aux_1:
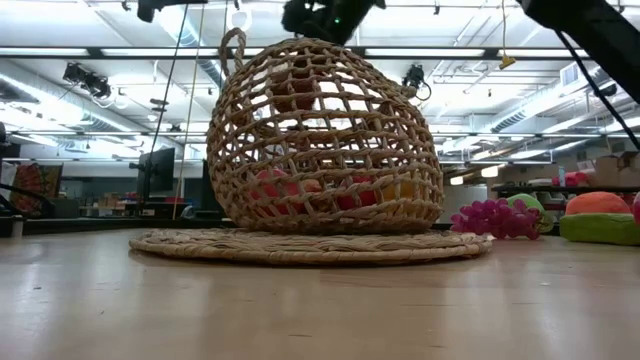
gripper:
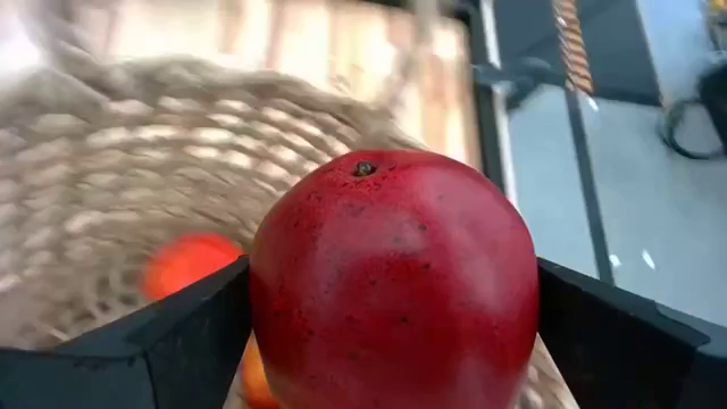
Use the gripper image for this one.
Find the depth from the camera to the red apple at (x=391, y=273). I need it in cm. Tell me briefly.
Looks like 7.4 cm.
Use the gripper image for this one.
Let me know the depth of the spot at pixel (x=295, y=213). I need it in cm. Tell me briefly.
That's 8.6 cm.
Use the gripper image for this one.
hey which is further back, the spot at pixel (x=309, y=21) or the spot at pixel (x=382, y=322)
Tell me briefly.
The spot at pixel (x=309, y=21) is further.
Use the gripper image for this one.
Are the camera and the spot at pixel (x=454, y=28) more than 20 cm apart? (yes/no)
Yes.
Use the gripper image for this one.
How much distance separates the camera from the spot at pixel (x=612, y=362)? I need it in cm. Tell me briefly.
Close to 7.3 cm.
